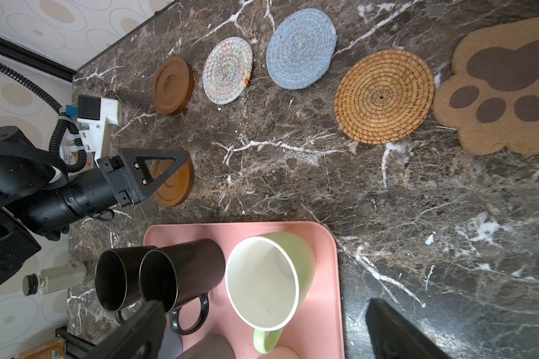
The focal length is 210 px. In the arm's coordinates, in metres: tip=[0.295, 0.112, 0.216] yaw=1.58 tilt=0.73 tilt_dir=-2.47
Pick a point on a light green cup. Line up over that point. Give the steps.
Light green cup: pixel (256, 296)
Spot straight below the gripper: (340, 244)
Gap right in the picture ≈ -0.077 m
Gap up in the picture ≈ -0.048 m
Picture right, in the arm's axes = (cos(yaw), sin(yaw)) = (cos(1.58), sin(1.58)) = (-0.009, 1.000)
Picture up, in the arm's axes = (-sin(yaw), cos(yaw)) = (-1.000, -0.009)
Move = gap right * picture right + gap up * picture up = -0.077 * (-0.009, 1.000) + (-0.048) * (-1.000, -0.009) = (0.049, -0.077) m
Goal = tip + move = (0.295, 0.112) + (0.049, -0.077) = (0.344, 0.035) m
Distance to move = sqrt(0.049^2 + (-0.077)^2) = 0.091 m
Already lined up (within 0.02 m)? 0.091 >= 0.02, so no
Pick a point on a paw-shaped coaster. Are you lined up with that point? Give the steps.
Paw-shaped coaster: pixel (505, 100)
Spot straight below the gripper: (340, 244)
Gap right in the picture ≈ 0.157 m
Gap up in the picture ≈ 0.141 m
Picture right, in the arm's axes = (cos(yaw), sin(yaw)) = (cos(1.58), sin(1.58)) = (-0.009, 1.000)
Picture up, in the arm's axes = (-sin(yaw), cos(yaw)) = (-1.000, -0.009)
Move = gap right * picture right + gap up * picture up = 0.157 * (-0.009, 1.000) + 0.141 * (-1.000, -0.009) = (-0.142, 0.156) m
Goal = tip + move = (0.295, 0.112) + (-0.142, 0.156) = (0.153, 0.268) m
Distance to move = sqrt((-0.142)^2 + 0.156^2) = 0.211 m
Lined up (within 0.02 m)? 0.211 >= 0.02, so no
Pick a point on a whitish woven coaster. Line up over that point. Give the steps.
Whitish woven coaster: pixel (226, 73)
Spot straight below the gripper: (340, 244)
Gap right in the picture ≈ -0.178 m
Gap up in the picture ≈ 0.259 m
Picture right, in the arm's axes = (cos(yaw), sin(yaw)) = (cos(1.58), sin(1.58)) = (-0.009, 1.000)
Picture up, in the arm's axes = (-sin(yaw), cos(yaw)) = (-1.000, -0.009)
Move = gap right * picture right + gap up * picture up = -0.178 * (-0.009, 1.000) + 0.259 * (-1.000, -0.009) = (-0.257, -0.180) m
Goal = tip + move = (0.295, 0.112) + (-0.257, -0.180) = (0.038, -0.068) m
Distance to move = sqrt((-0.257)^2 + (-0.180)^2) = 0.314 m
Already lined up (within 0.02 m)? 0.314 >= 0.02, so no
